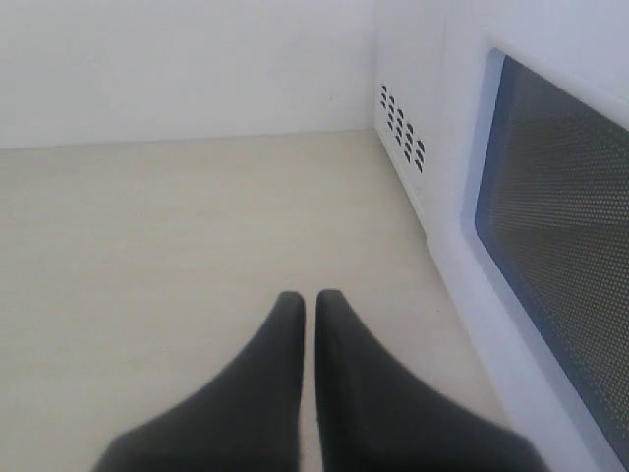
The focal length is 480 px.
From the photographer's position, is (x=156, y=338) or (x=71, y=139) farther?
(x=71, y=139)

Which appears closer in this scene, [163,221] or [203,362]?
[203,362]

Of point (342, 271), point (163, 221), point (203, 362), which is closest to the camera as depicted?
point (203, 362)

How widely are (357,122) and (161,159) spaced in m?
0.26

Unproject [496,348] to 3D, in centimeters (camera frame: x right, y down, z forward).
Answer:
(11.9, 8.7, 31.4)

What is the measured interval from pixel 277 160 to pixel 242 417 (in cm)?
54.6

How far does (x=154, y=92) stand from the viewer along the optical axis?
598mm

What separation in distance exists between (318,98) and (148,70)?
20.8 centimetres

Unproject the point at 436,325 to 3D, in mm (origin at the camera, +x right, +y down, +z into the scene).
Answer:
(93, 84, 364)

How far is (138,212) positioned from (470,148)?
347 mm

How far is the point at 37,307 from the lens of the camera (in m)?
0.40

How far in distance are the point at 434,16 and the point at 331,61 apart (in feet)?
0.79

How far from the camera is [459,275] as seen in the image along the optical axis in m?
0.37

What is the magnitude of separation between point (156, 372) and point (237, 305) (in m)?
0.08

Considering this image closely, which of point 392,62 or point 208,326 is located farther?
point 392,62

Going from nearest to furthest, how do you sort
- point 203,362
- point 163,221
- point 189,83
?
point 203,362 → point 163,221 → point 189,83

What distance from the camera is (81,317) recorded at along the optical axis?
38.5 centimetres

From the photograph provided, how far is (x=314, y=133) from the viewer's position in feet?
2.15

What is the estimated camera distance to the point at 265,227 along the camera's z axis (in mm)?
480

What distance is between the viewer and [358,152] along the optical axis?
611 millimetres

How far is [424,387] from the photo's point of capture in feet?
0.24

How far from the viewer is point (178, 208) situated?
514 mm

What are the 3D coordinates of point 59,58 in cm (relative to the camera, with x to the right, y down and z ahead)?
(-29.2, -18.0, 56.4)
